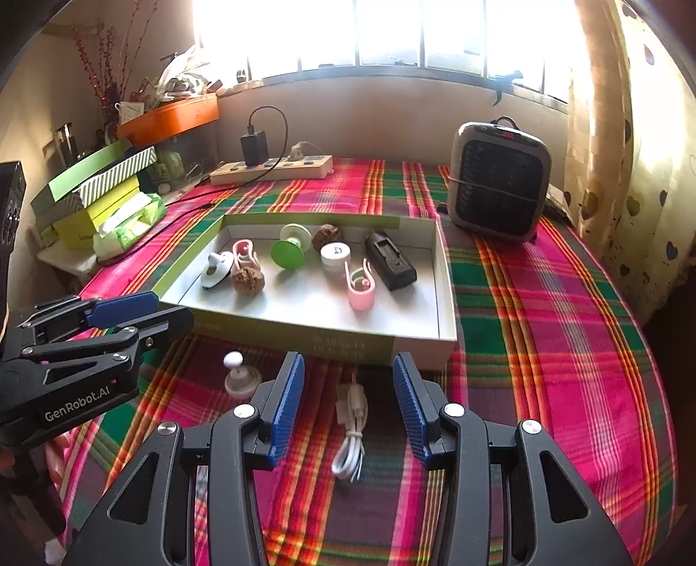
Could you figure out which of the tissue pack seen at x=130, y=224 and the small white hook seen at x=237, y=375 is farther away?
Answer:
tissue pack
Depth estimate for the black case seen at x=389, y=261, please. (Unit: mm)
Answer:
224
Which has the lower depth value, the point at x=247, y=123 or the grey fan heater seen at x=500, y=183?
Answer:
grey fan heater seen at x=500, y=183
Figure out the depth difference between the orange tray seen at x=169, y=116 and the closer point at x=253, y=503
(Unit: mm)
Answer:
339
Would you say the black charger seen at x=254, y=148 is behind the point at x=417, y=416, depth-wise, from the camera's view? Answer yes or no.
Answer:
yes
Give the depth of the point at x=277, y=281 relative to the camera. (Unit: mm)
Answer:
243
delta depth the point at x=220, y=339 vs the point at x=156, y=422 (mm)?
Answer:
51
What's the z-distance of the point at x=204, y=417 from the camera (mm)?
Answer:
148
